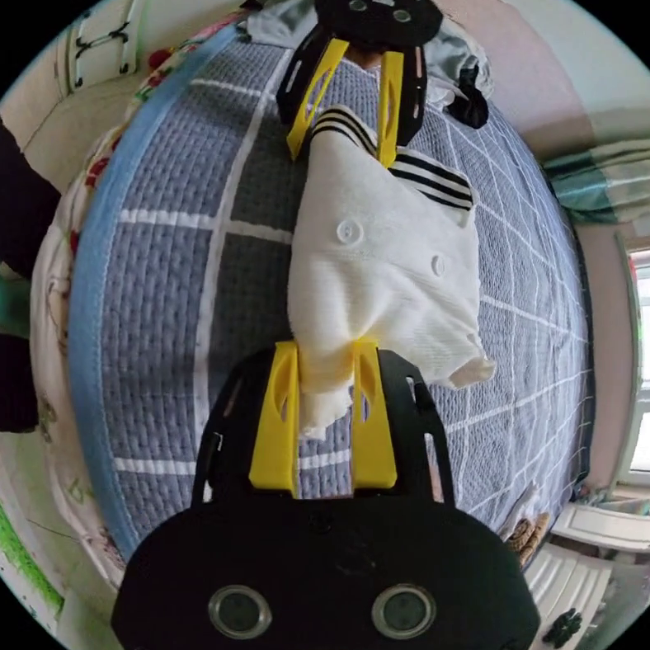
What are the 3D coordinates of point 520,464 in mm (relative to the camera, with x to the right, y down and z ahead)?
(430, 299, 329)

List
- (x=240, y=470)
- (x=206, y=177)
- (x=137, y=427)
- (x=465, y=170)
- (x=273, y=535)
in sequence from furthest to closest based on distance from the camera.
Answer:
(x=465, y=170) > (x=206, y=177) > (x=137, y=427) > (x=240, y=470) > (x=273, y=535)

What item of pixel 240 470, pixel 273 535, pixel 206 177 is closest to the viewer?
pixel 273 535

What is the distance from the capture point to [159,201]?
0.436 feet

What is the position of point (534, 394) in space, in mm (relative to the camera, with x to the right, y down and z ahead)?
(465, 146, 366)

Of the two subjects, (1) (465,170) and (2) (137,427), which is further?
(1) (465,170)

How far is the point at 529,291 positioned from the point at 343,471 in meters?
0.519

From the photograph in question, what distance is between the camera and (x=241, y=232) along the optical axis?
6.24 inches

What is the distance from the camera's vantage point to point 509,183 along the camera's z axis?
15.91 inches

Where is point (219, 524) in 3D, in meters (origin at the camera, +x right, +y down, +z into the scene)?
(-0.027, 0.047, 0.039)

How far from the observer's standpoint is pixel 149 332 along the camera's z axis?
130 millimetres

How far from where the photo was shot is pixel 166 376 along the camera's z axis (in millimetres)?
132

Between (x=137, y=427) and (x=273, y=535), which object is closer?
(x=273, y=535)

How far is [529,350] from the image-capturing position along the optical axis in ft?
1.191

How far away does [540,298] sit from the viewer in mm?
414

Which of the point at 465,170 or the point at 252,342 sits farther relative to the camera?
the point at 465,170

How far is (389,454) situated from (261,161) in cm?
22.1

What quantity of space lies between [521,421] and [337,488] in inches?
16.28

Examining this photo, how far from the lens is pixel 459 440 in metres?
0.245

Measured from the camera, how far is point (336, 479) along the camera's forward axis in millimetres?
173

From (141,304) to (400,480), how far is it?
17.4cm

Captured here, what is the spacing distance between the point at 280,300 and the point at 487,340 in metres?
0.295

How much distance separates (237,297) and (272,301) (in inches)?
0.99
